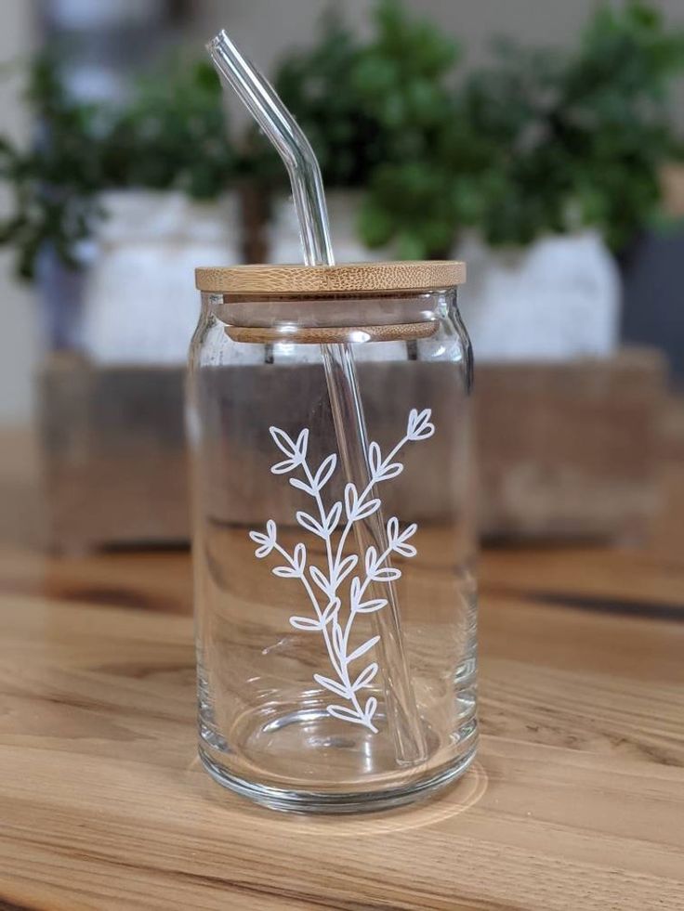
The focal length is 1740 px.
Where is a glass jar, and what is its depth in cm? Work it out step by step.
Location: (333, 533)
Opposite edges: (329, 269), (340, 808)
Span in the image = √((340 − 329)² + (808 − 269)²) = 539 px
Actual span ≈ 15.3 cm
Distance = focal length × actual span / span in the image = 1740 × 15.3 / 539 = 49.4 cm
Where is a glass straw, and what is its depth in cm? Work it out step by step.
Location: (335, 370)
Opposite edges: (223, 35), (418, 760)
Span in the image = √((418 − 223)² + (760 − 35)²) = 751 px
Actual span ≈ 20.9 cm
Distance = focal length × actual span / span in the image = 1740 × 20.9 / 751 = 48.4 cm
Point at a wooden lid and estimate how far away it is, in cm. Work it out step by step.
Location: (331, 278)
Opposite edges: (195, 281), (465, 274)
Span in the image = √((465 − 195)² + (281 − 274)²) = 270 px
Actual span ≈ 7.0 cm
Distance = focal length × actual span / span in the image = 1740 × 7.0 / 270 = 45.1 cm
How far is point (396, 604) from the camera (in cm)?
49.1
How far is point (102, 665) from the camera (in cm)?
58.8
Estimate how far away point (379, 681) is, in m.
0.50
